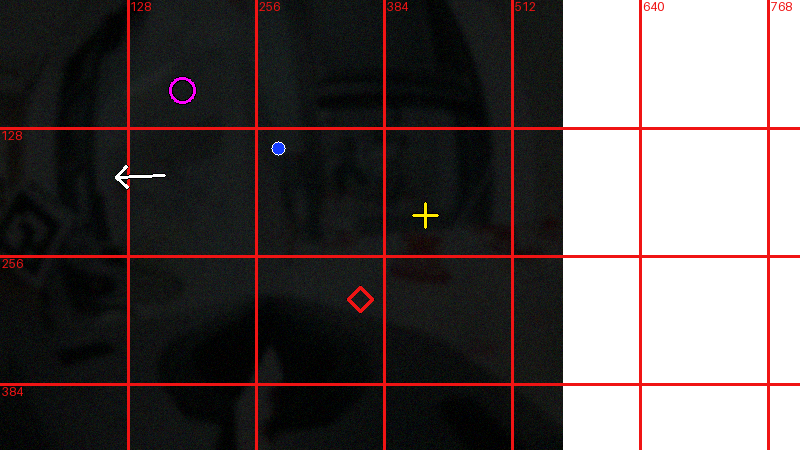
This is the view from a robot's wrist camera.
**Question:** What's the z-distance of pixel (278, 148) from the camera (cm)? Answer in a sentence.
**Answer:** The z-distance from the camera to pixel (278, 148) is 79.1 cm.

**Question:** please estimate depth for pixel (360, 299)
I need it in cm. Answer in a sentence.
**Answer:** In camera coordinates, pixel (360, 299) has a depth of 39.6 cm.

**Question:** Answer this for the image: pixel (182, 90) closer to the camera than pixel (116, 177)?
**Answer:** yes

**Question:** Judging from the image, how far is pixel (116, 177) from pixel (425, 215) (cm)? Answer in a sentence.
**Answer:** The Euclidean distance from pixel (116, 177) to pixel (425, 215) measures 119.7 cm.

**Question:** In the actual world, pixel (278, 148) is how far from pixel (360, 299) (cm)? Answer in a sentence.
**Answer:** The real-world distance between pixel (278, 148) and pixel (360, 299) is approximately 70.6 cm.

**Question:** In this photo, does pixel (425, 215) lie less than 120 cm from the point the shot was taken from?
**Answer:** yes

